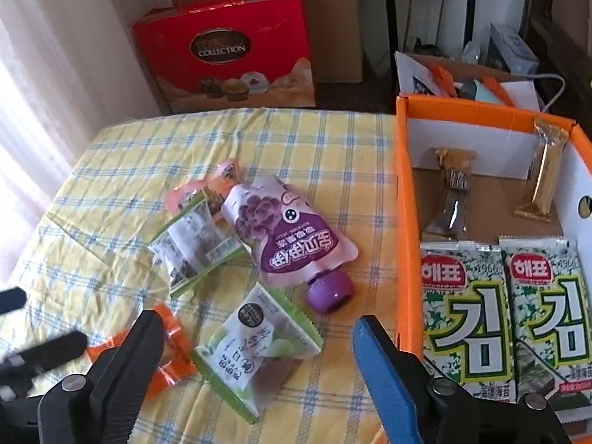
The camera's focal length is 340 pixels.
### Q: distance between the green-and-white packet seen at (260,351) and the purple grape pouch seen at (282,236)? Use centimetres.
8.4

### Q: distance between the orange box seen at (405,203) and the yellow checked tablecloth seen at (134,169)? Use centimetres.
29.4

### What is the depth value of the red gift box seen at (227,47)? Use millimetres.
559

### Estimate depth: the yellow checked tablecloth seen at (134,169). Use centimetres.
36.2

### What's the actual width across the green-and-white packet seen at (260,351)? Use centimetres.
5.4

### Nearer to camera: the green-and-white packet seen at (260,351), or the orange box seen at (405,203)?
orange box

